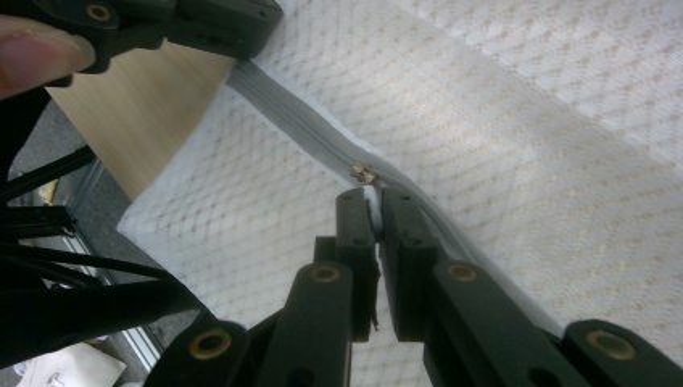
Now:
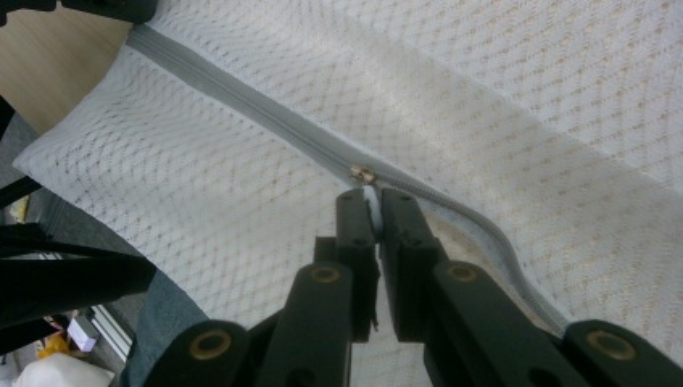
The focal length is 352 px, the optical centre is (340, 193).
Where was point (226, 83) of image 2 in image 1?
[350, 144]
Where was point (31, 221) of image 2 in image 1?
[58, 204]
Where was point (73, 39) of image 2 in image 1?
[158, 64]
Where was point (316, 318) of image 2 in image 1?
on the gripper
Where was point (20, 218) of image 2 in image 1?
[47, 199]
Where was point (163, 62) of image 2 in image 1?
[270, 107]
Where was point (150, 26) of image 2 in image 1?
[257, 63]
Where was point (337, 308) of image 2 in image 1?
on the gripper
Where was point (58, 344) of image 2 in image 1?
hidden
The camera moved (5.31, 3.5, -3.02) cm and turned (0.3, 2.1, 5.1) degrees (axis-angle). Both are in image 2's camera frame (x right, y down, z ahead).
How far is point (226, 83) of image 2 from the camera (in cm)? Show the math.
Same point in image 1: (350, 144)
Lens distortion: small
Corrected for the turn = (350, 144) rotated by (-0.3, -2.1, -5.1) degrees = (333, 146)
Disparity in x = 333 - 226 = 107 px
Pixels from centre = 333 - 340 = -7 px
Depth = (focal length · move right - pixels from centre · move ahead) / disparity = (352 · 5.31 - (-7) · (-3.02)) / 107 = (1869.12 - 21.14) / 107 = 1847.98 / 107 = 17.3 cm
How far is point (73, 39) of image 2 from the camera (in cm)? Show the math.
Same point in image 1: (158, 64)
Lens distortion: small
Corrected for the turn = (158, 64) rotated by (-0.3, -2.1, -5.1) degrees = (131, 81)
Disparity in x = 131 - 73 = 58 px
Pixels from centre = 131 - 340 = -209 px
Depth = (focal length · move right - pixels from centre · move ahead) / disparity = (352 · 5.31 - (-209) · (-3.02)) / 58 = (1869.12 - 631.18) / 58 = 1237.94 / 58 = 21.3 cm
